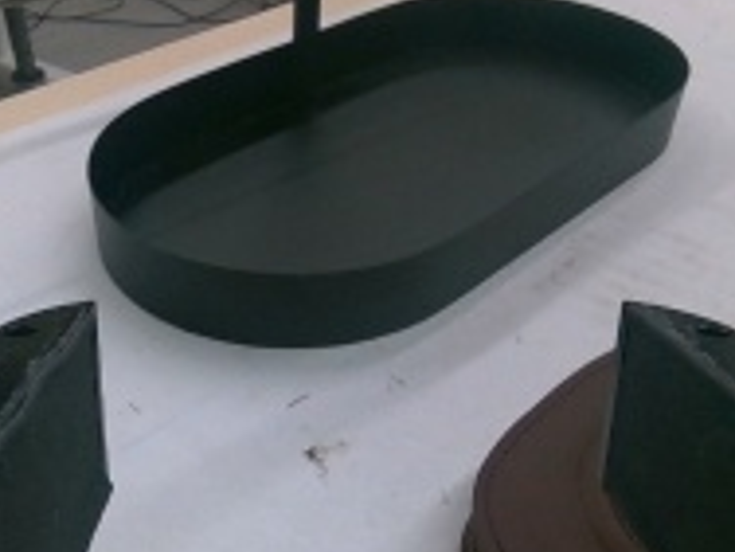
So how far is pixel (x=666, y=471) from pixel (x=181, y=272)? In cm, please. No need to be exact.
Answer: Looks like 19 cm.
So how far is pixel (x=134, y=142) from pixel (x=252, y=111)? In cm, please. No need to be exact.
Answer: Looks like 7 cm.
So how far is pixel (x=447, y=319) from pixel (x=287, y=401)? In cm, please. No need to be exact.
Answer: Looks like 7 cm.
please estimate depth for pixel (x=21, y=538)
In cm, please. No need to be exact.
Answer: Approximately 8 cm.
